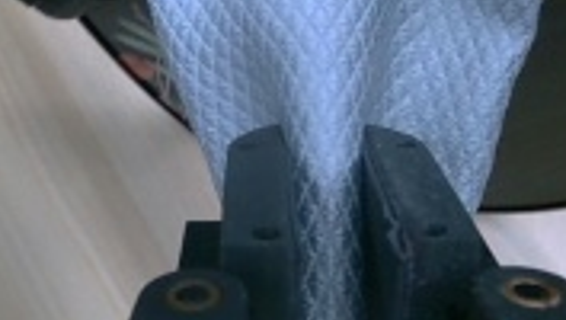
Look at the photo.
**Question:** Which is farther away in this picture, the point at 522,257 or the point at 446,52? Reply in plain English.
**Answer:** Of the point at 522,257 and the point at 446,52, the camera is farther from the point at 522,257.

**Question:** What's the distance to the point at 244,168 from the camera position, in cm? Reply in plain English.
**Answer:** In this image, the depth of the point at 244,168 is roughly 8.9 cm.

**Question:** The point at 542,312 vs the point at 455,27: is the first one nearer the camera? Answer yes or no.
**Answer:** yes

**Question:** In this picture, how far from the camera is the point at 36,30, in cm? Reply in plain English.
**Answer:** Measured from the camera, the point at 36,30 is 29.0 cm away.

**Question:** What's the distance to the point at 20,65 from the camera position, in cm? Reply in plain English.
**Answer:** The point at 20,65 has a depth from the camera of 28.6 cm.

